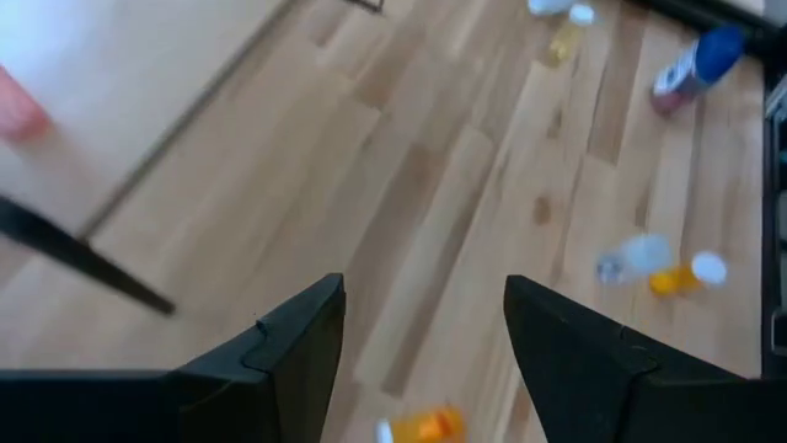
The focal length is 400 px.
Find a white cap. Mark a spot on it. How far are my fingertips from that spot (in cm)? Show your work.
Where the fingertips would meet: at (432, 294), depth ≈ 11.0 cm
White cap: at (708, 266), depth ≈ 34.7 cm
Ahead = object depth − fingertip depth = 34.7 − 11.0 = 23.7 cm
Right of the fingertips ≈ 26.6 cm
Down from the fingertips ≈ 1.8 cm
Distance = √(ahead² + right² + down²) = √(23.7² + 26.6² + 1.8²) = 35.7 cm
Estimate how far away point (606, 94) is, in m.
0.500
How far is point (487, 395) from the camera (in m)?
0.334
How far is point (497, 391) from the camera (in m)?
0.336
